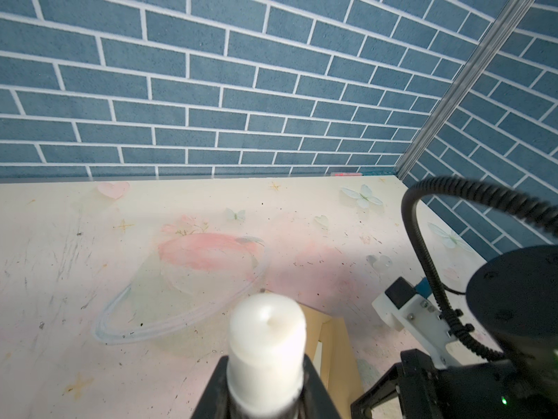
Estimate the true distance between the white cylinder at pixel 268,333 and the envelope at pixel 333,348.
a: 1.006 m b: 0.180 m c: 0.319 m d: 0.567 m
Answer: c: 0.319 m
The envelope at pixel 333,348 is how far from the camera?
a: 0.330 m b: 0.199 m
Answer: a: 0.330 m
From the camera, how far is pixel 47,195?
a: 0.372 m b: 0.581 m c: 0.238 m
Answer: a: 0.372 m
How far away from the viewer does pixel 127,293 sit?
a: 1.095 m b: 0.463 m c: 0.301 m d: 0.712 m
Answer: c: 0.301 m
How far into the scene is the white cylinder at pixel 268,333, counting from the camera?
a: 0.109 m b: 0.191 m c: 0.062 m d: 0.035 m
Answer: c: 0.062 m
